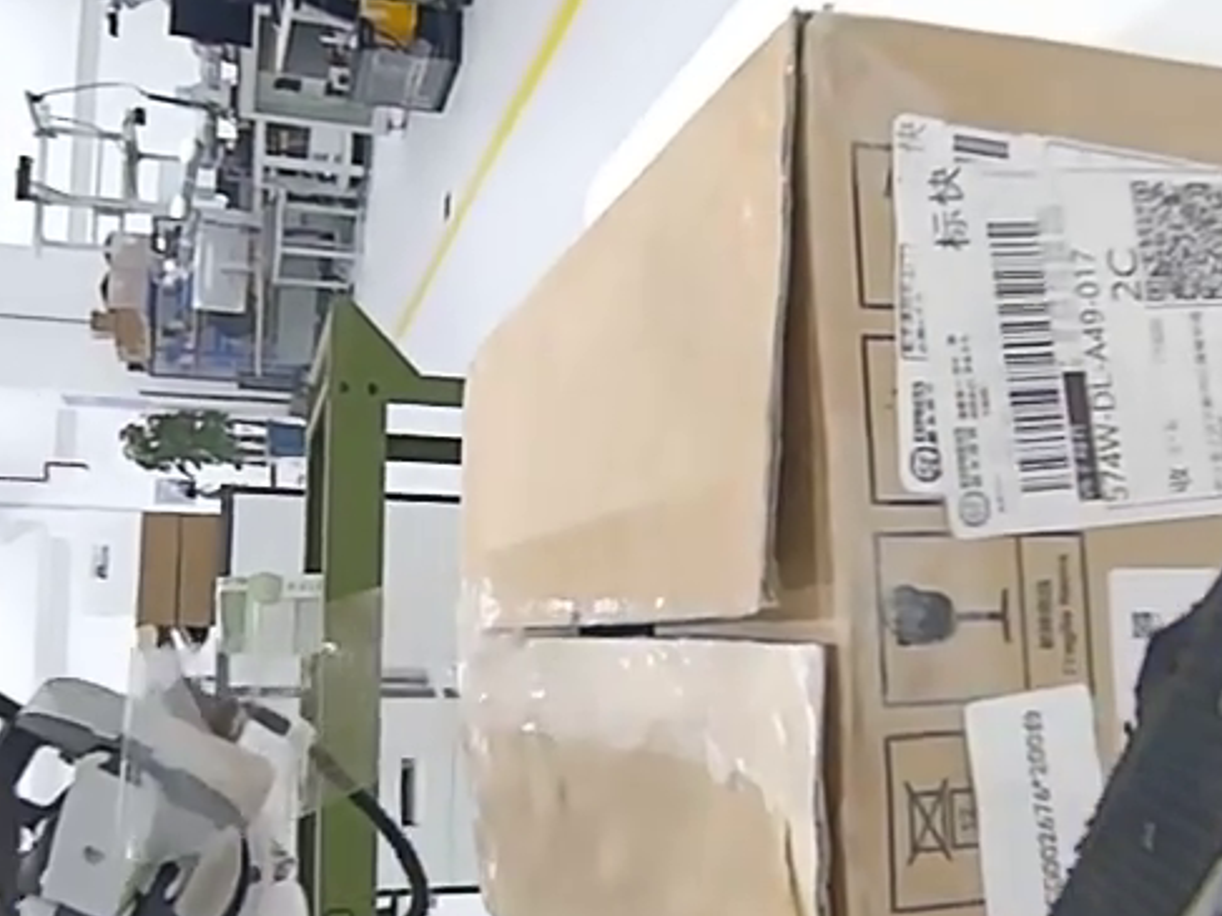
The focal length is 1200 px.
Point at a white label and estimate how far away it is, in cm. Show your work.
Location: (1137, 335)
Endpoints: (1142, 156), (1150, 518)
Apparent size = √((1150 - 1142)² + (518 - 156)²) = 362 px
Physical size ≈ 7.7 cm
Depth = focal length × physical size / apparent size = 1200 × 7.7 / 362 = 25.5 cm
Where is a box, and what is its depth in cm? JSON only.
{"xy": [749, 573], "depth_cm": 23.8}
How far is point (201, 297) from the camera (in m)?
5.748
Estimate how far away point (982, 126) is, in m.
0.238
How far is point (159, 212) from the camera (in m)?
5.681
